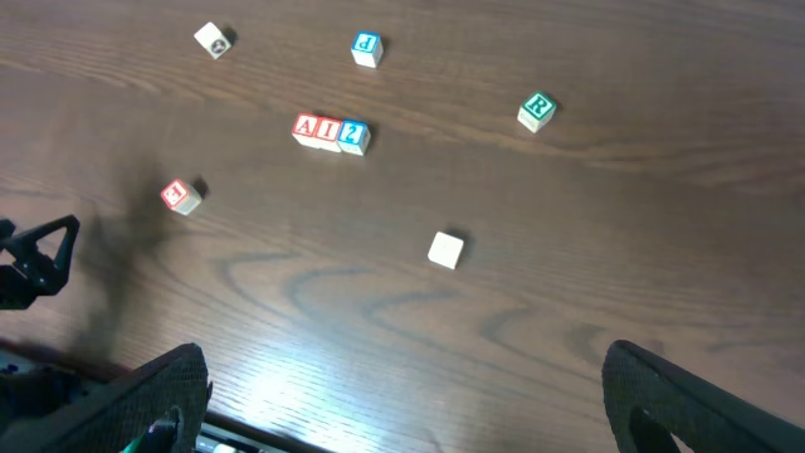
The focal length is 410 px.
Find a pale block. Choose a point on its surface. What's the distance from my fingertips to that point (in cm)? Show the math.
Where the fingertips would meet: pixel (397, 374), depth ≈ 9.5 cm
Pale block: pixel (367, 45), depth ≈ 52.5 cm
Ahead = object depth - fingertip depth = 52.5 - 9.5 = 43.0 cm
Right of the fingertips ≈ -3.9 cm
Down from the fingertips ≈ -26.5 cm
Distance = √(ahead² + right² + down²) = √(43.0² + (-3.9)² + (-26.5)²) = 50.7 cm
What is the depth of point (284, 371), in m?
0.468
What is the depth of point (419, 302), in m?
0.465
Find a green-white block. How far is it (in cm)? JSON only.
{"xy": [537, 108], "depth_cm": 47.0}
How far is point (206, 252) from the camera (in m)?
0.520
